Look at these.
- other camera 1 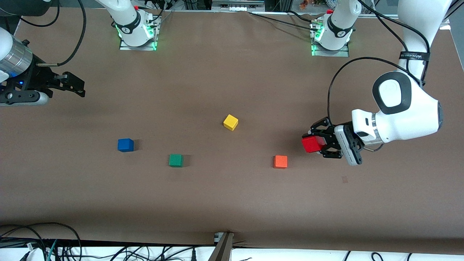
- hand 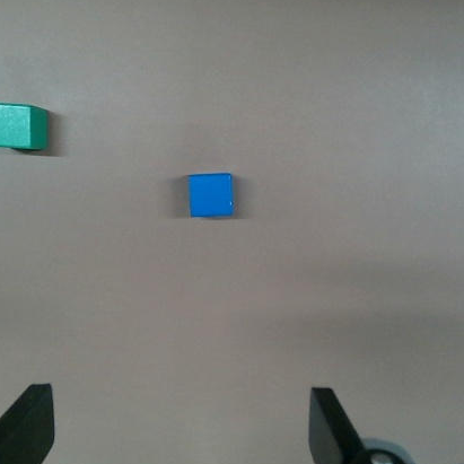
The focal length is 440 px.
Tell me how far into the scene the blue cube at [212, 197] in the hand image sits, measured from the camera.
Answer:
~0.513 metres.
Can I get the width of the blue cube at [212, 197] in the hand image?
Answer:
~0.051 metres.
